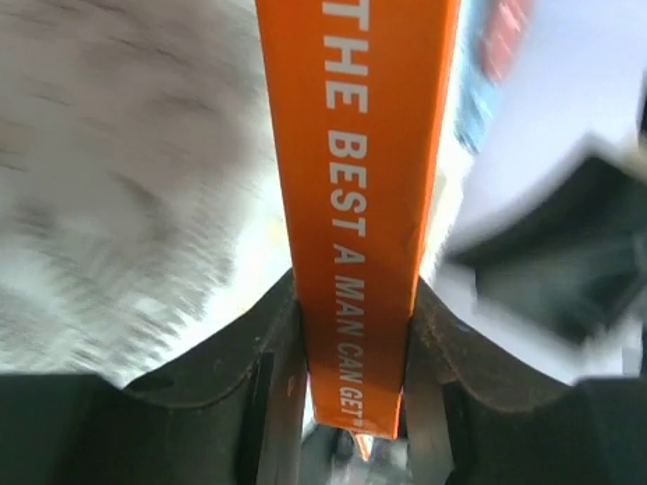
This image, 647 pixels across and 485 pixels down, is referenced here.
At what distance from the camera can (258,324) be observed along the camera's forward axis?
0.10 metres

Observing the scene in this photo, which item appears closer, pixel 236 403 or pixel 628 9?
pixel 236 403

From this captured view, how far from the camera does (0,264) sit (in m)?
0.14

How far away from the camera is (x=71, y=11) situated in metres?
0.13

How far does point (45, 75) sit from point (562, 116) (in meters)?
0.77

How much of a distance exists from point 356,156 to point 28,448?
0.06m

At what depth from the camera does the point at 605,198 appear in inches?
10.55

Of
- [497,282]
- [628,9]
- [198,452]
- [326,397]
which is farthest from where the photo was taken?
[628,9]

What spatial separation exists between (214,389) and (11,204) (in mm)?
94

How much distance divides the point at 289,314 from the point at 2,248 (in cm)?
7.9

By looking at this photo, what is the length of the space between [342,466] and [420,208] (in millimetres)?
634

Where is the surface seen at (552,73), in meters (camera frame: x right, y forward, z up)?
(0.333, 0.760, 0.246)

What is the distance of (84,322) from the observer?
0.17m

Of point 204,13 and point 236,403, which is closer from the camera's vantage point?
point 236,403

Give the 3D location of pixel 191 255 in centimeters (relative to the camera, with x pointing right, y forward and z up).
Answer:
(-5.1, 21.7, -0.5)

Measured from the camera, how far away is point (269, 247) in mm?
282

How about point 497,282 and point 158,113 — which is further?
point 497,282

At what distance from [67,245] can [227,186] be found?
7.9 centimetres

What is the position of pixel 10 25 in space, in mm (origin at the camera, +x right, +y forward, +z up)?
(-68, 119, 47)

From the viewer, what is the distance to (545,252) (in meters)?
0.25

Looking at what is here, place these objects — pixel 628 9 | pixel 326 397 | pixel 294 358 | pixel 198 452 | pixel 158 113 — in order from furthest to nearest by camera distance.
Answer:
pixel 628 9 > pixel 158 113 > pixel 326 397 > pixel 294 358 > pixel 198 452

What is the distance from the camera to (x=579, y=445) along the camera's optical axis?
33 millimetres

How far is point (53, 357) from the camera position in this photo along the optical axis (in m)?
0.17
